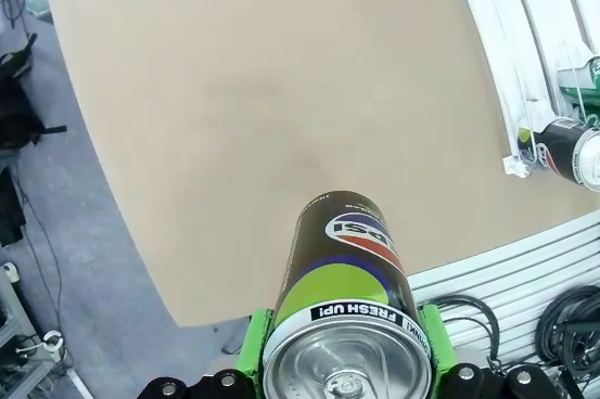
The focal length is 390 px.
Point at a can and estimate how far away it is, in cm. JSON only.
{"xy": [347, 355], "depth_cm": 10.6}
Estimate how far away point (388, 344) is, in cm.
10.4
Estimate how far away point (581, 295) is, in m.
0.584
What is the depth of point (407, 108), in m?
0.410
